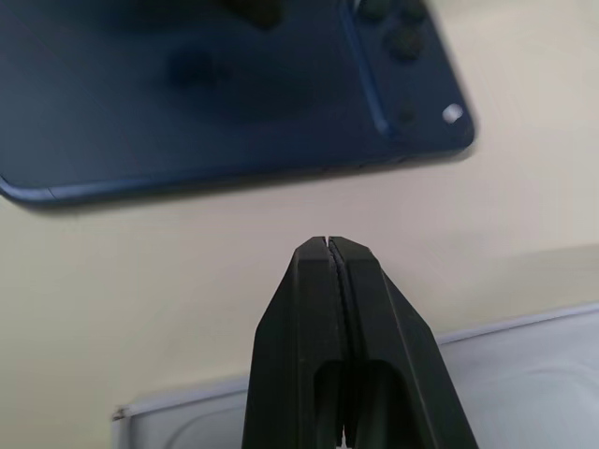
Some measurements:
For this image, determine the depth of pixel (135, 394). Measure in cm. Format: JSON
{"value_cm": 10.0}
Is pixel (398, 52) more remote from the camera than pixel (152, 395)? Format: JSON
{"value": true}
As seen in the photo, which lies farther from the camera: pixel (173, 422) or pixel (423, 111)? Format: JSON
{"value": "pixel (423, 111)"}
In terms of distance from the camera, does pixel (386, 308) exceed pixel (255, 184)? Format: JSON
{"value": false}
